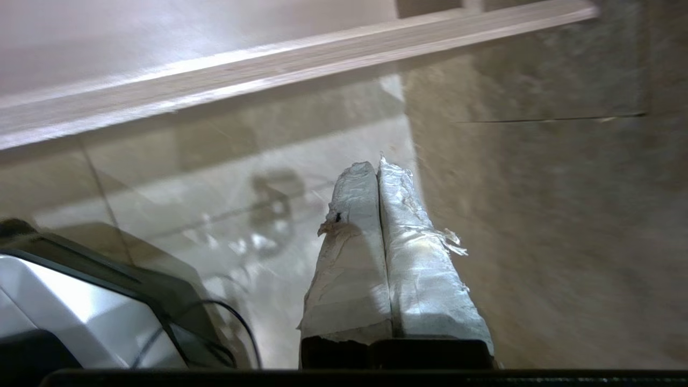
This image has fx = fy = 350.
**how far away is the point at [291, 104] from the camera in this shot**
roughly 64.0 cm

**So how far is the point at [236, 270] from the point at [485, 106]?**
roughly 51.6 cm

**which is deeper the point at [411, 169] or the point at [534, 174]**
the point at [411, 169]

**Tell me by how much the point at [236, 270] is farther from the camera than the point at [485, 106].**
roughly 16.2 cm

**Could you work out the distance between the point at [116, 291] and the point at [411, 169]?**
roughly 56.1 cm

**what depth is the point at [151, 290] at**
roughly 44.9 cm

